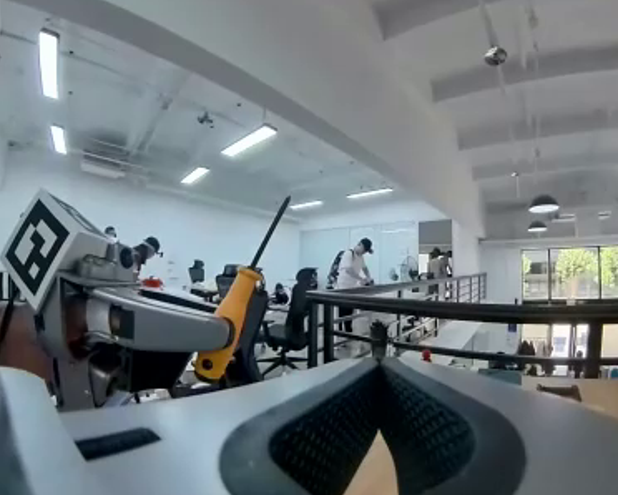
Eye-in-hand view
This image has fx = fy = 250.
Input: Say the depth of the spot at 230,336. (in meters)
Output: about 0.19 metres
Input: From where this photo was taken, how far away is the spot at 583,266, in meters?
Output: about 3.74 metres
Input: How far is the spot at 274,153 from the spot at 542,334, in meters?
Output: about 7.86 metres
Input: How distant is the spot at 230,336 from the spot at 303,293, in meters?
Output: about 2.41 metres
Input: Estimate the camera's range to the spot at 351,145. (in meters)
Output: about 2.02 metres
